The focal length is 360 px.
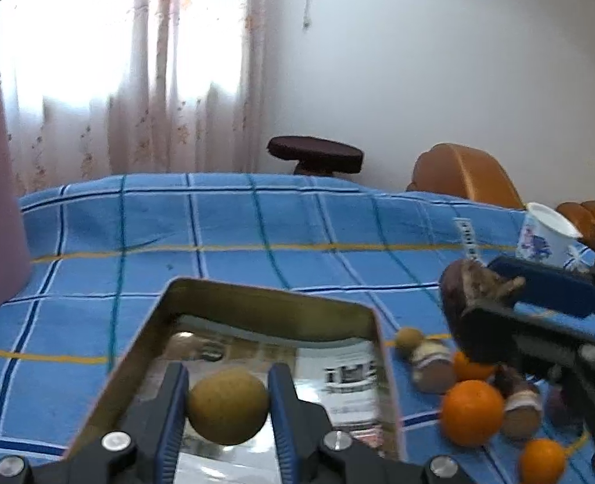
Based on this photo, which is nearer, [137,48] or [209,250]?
[209,250]

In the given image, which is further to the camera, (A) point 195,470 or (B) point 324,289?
(B) point 324,289

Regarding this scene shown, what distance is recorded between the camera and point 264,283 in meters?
0.337

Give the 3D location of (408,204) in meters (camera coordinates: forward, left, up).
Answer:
(0.474, -0.154, 0.054)

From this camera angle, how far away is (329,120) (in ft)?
8.199

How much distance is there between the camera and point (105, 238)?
1.128ft

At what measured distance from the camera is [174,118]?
1530 mm

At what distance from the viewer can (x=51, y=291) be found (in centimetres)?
26.5

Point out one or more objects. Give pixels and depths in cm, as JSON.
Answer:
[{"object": "tin", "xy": [267, 298], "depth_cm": 24.8}]

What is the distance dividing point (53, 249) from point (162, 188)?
145 mm

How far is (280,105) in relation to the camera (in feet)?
8.206

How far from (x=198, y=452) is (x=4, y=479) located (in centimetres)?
13.8

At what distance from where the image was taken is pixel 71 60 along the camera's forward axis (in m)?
0.871

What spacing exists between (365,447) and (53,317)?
267mm

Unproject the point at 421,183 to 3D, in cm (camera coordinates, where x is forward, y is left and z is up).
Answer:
(198.9, -73.6, 35.1)

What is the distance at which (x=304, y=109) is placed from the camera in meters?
2.493

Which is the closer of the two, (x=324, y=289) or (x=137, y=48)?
(x=324, y=289)

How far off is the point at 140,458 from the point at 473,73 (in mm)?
2788
